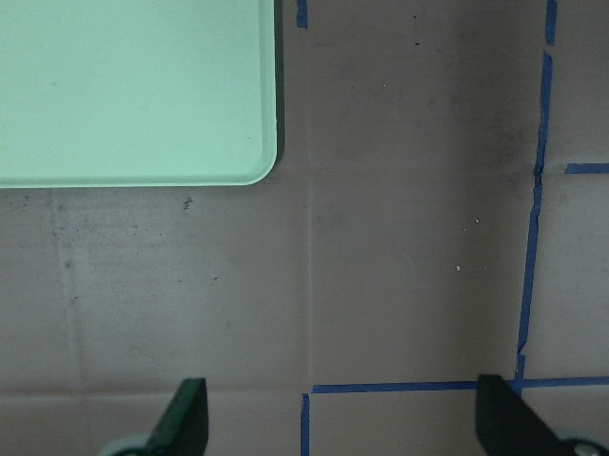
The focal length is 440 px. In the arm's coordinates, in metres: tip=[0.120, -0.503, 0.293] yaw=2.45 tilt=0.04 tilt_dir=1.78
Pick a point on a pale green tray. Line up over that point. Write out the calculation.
Pale green tray: pixel (126, 92)
Where the gripper would land: (310, 249)
Offset right in the image ~ -0.169 m
Offset up in the image ~ 0.155 m
Image right, in the arm's axes = (cos(yaw), sin(yaw)) = (cos(2.45), sin(2.45)) = (-0.770, 0.638)
Image up, in the arm's axes = (-sin(yaw), cos(yaw)) = (-0.638, -0.770)
Move = offset right * image right + offset up * image up = -0.169 * (-0.770, 0.638) + 0.155 * (-0.638, -0.770) = (0.031, -0.227) m
Target = tip + move = (0.120, -0.503) + (0.031, -0.227) = (0.151, -0.730) m
Distance to move = sqrt(0.031**2 + (-0.227)**2) = 0.229 m
Lined up before the move (within 0.02 m)? 0.229 >= 0.02, so no
